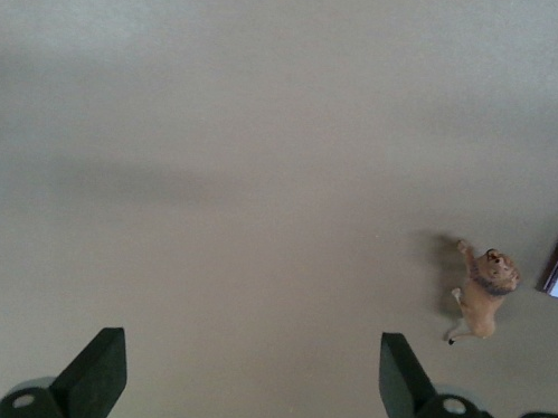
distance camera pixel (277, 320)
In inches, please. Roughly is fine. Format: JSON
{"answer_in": 18}
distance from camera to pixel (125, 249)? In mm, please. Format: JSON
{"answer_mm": 441}
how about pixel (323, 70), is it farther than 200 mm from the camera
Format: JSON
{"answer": true}
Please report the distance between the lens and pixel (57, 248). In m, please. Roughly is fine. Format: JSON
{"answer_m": 0.45}
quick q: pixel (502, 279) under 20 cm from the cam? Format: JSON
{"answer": false}
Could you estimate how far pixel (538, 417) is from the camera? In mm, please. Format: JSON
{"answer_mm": 102}
